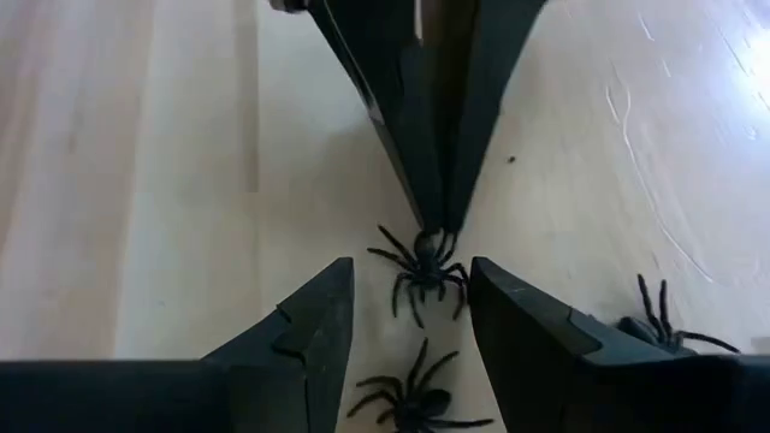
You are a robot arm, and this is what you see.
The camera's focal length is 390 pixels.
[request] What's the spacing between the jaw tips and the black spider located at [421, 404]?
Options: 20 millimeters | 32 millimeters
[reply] 32 millimeters
